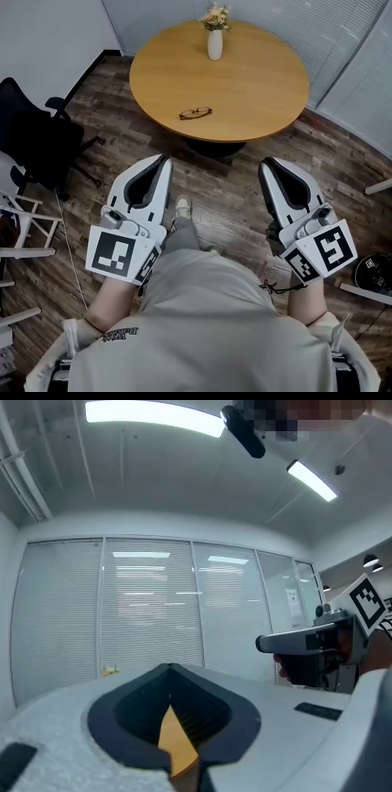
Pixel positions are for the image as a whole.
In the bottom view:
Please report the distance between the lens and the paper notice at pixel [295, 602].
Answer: 229.1 cm
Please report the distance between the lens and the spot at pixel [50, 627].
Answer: 96.0 cm
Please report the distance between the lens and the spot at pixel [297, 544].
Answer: 281.5 cm
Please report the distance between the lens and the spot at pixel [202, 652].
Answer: 150.2 cm
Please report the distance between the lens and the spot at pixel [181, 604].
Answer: 154.1 cm
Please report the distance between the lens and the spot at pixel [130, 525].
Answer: 154.6 cm
